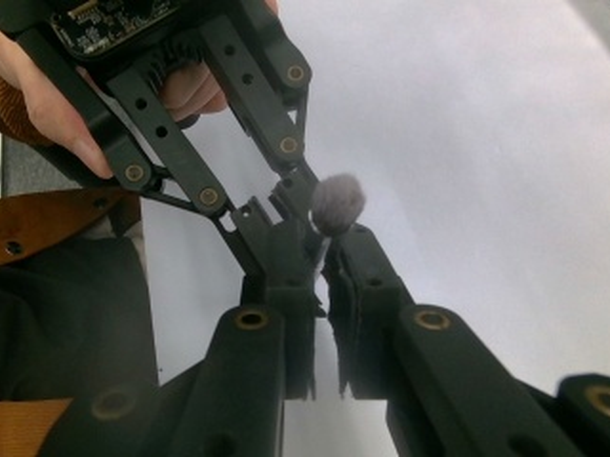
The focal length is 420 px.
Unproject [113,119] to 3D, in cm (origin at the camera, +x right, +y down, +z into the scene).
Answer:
(-5.5, -3.1, 11.5)

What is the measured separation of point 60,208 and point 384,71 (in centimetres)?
34.3

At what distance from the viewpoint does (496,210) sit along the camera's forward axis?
0.224 metres

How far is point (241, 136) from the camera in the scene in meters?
0.271

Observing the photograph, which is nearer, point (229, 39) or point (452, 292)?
point (229, 39)

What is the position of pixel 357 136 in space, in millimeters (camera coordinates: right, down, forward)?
(31, -56, 253)

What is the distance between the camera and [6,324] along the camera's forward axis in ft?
0.966

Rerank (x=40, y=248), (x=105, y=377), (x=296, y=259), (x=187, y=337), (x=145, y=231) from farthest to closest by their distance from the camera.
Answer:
1. (x=40, y=248)
2. (x=105, y=377)
3. (x=145, y=231)
4. (x=187, y=337)
5. (x=296, y=259)

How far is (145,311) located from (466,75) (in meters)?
0.289

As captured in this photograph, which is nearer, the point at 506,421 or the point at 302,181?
the point at 506,421

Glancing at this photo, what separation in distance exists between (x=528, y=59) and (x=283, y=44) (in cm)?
18.6

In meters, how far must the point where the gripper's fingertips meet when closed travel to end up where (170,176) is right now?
0.050

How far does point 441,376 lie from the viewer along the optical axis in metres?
0.059

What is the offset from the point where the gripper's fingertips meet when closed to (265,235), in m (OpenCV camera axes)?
(-0.013, -0.007, 0.000)

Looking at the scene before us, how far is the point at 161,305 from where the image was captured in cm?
24.6

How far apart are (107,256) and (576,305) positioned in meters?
0.377

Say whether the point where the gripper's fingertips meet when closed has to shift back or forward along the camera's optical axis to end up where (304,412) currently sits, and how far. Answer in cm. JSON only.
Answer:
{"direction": "forward", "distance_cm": 10.0}

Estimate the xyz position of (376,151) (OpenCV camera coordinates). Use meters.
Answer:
(0.042, -0.046, 0.248)

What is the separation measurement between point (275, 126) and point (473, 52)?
186mm

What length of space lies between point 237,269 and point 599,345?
0.183 meters

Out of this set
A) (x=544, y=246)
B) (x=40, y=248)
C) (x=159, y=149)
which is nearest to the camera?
(x=159, y=149)

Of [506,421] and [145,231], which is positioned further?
[145,231]

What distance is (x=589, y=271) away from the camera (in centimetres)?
20.6

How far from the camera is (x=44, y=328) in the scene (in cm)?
29.7

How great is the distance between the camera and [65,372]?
0.918ft

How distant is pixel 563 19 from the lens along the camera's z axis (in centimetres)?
24.8

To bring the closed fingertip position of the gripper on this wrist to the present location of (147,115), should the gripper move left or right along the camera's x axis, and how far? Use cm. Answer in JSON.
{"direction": "left", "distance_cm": 4.7}
